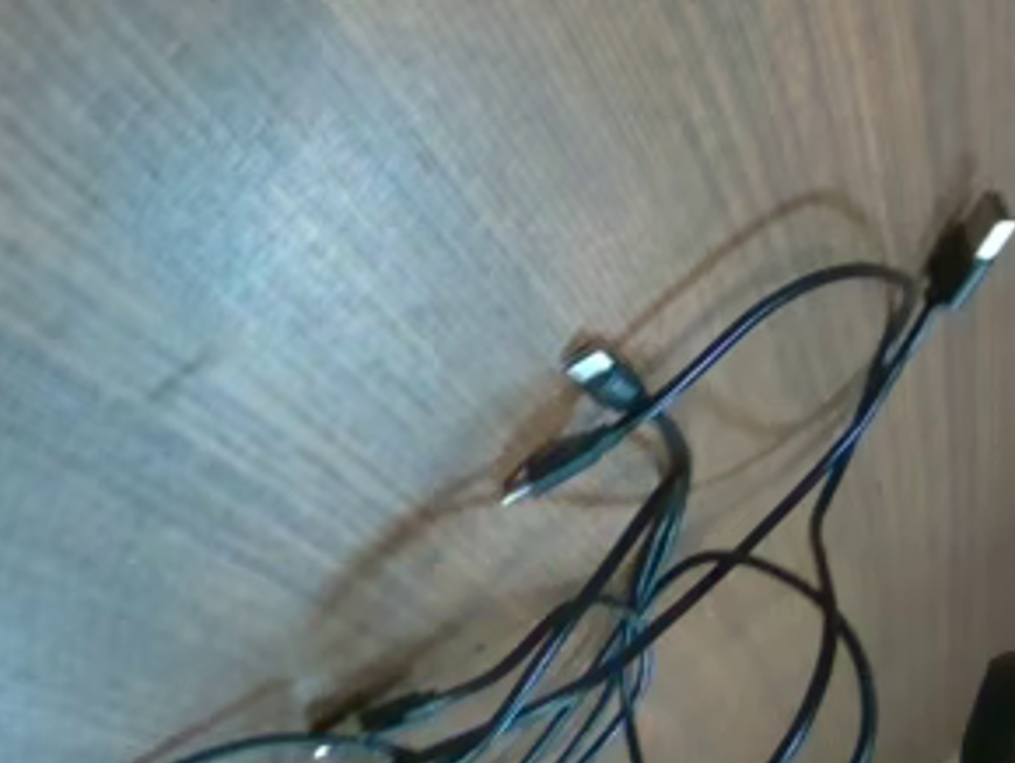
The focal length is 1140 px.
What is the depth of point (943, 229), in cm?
28.8
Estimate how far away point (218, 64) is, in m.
0.15
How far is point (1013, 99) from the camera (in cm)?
26.6
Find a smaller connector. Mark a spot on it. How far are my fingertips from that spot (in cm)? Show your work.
Where the fingertips would meet: pixel (424, 702), depth ≈ 9.5 cm
Smaller connector: pixel (974, 239), depth ≈ 29.1 cm
Forward = object depth - fingertip depth = 29.1 - 9.5 = 19.6 cm
Right of the fingertips ≈ 14.0 cm
Down from the fingertips ≈ -4.9 cm
Total distance = √(forward² + right² + down²) = √(19.6² + 14.0² + (-4.9)²) = 24.6 cm
